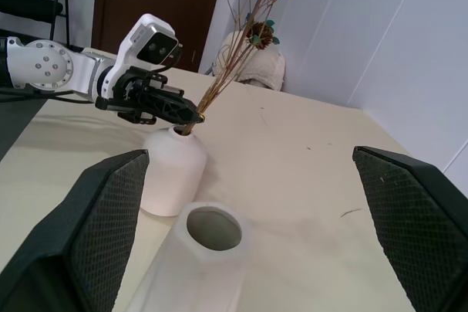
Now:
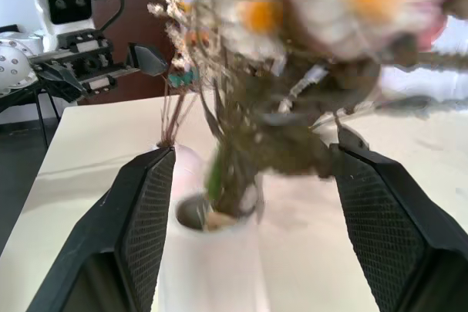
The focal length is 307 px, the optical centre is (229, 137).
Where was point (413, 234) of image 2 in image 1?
on the gripper
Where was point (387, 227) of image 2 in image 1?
on the gripper
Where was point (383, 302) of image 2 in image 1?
on the gripper
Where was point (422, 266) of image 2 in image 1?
on the gripper
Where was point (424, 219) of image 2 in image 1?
on the gripper
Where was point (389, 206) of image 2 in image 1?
on the gripper
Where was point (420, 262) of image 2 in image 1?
on the gripper
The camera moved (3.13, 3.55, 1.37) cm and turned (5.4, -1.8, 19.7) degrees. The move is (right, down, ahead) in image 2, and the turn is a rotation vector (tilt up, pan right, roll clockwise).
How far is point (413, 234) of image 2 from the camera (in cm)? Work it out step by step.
Match in image 1: it moves with the camera, so can't triangulate
Depth ≈ 6.1 cm
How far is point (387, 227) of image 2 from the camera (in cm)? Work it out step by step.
Match in image 1: it moves with the camera, so can't triangulate
Depth ≈ 6.9 cm
